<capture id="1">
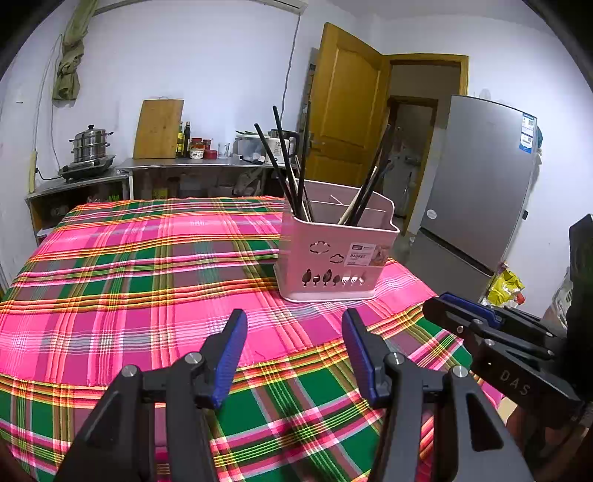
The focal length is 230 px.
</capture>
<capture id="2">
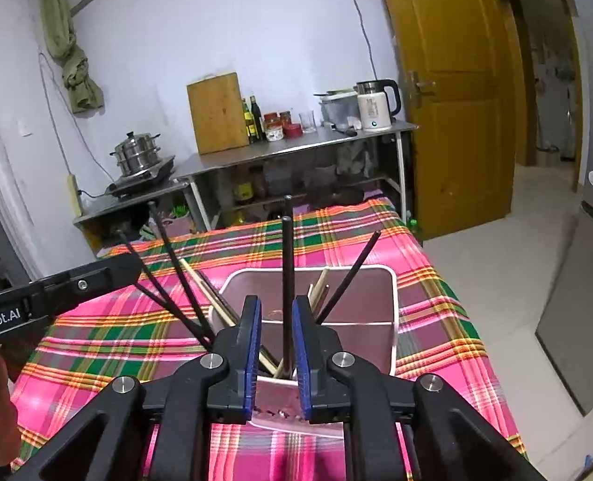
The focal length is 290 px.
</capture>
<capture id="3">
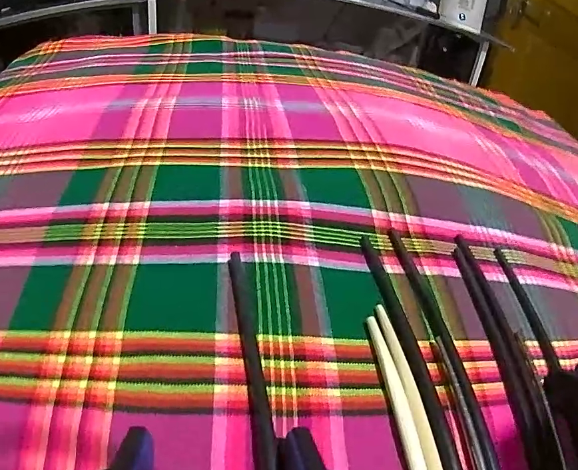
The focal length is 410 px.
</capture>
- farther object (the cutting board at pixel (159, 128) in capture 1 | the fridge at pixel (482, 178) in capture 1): The cutting board
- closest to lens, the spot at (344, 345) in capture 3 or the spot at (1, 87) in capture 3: The spot at (344, 345) in capture 3
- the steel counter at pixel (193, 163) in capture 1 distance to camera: 114.1 centimetres
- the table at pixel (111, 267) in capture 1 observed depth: 26.6 centimetres
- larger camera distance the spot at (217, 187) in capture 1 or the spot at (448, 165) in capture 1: The spot at (217, 187) in capture 1
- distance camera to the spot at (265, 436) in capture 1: 13.5 centimetres
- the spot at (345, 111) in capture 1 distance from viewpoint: 149.2 centimetres
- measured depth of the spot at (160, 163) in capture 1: 106.0 centimetres
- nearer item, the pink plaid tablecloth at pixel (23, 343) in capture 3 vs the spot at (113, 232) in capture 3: The pink plaid tablecloth at pixel (23, 343) in capture 3
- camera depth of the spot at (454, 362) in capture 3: 14.7 centimetres
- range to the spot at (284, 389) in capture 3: 12.9 centimetres
